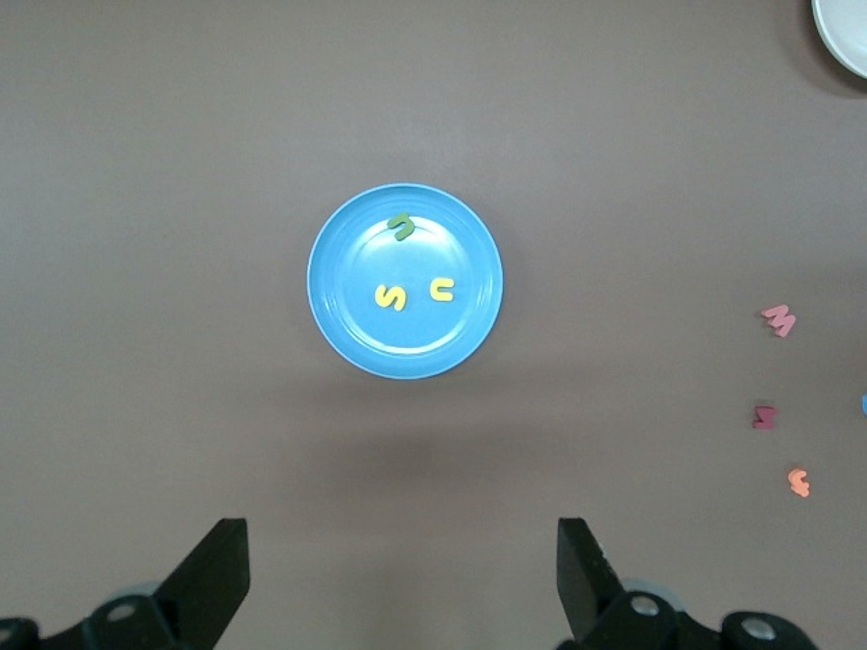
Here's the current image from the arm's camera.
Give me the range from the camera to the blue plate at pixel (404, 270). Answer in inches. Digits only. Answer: 21.5
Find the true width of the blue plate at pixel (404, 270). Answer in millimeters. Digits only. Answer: 197
